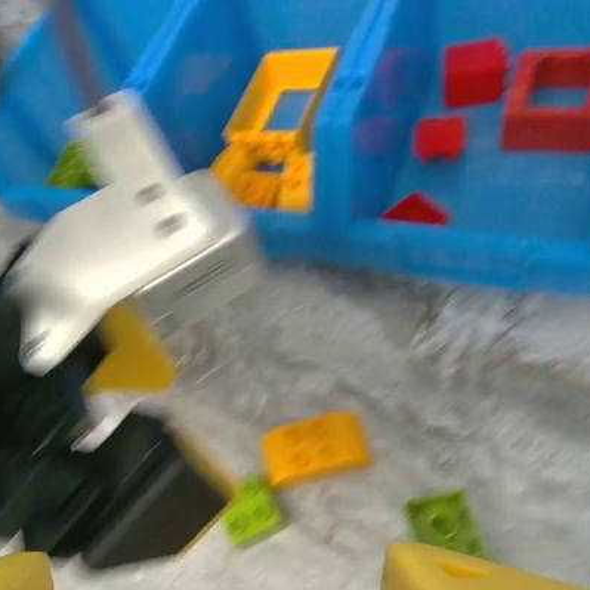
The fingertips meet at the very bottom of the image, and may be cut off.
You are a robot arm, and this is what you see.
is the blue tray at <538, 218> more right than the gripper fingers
yes
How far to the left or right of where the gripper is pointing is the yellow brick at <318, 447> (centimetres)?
6 centimetres to the right
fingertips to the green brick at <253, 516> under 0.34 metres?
yes
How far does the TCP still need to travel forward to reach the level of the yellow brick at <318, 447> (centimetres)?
21 centimetres
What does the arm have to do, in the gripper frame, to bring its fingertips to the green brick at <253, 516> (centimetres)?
2 centimetres to the right, then 15 centimetres down, then 19 centimetres forward
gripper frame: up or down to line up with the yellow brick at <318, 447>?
down
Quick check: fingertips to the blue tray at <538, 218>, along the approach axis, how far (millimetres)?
304 millimetres
